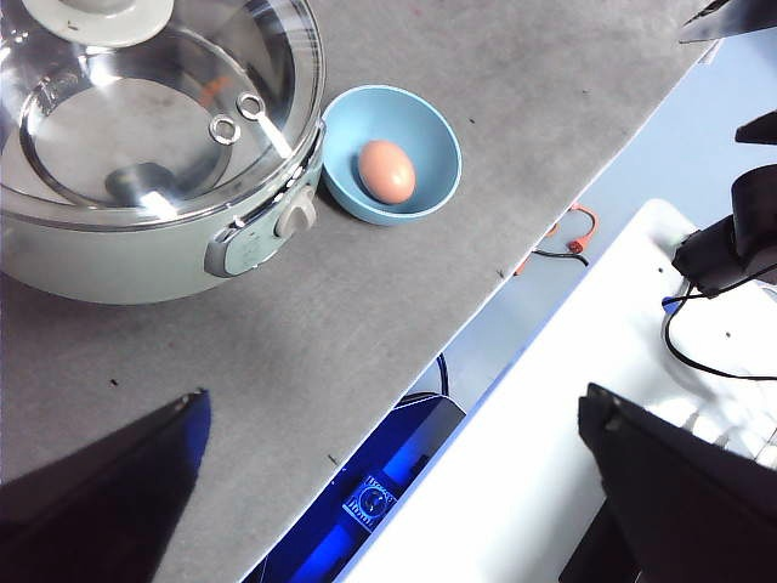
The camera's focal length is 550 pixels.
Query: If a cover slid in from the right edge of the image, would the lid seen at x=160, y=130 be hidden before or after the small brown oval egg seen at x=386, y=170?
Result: After.
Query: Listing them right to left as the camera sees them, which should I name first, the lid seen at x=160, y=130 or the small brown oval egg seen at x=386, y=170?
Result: The small brown oval egg.
